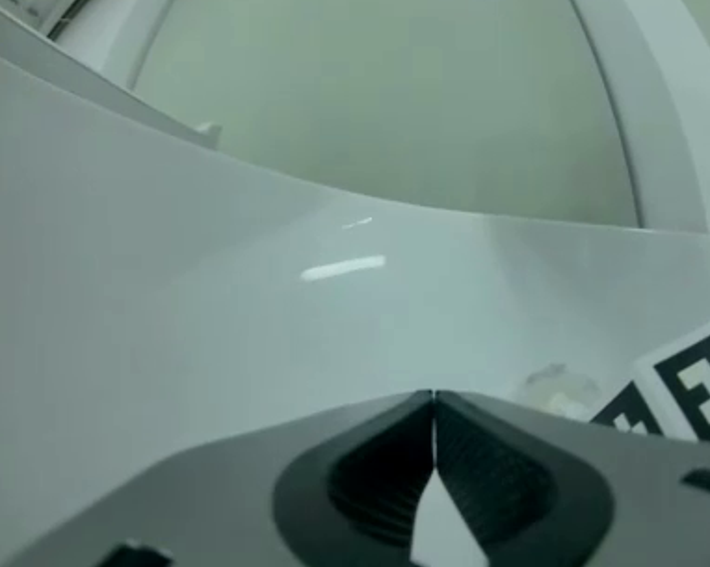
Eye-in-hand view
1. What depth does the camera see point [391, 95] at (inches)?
about 19.5 inches
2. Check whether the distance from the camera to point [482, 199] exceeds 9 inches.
yes
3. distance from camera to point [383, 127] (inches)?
about 19.7 inches
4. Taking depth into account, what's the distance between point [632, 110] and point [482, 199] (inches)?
about 15.2 inches
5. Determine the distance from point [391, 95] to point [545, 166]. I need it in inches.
about 13.5 inches
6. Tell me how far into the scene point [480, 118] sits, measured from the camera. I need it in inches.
about 17.8 inches
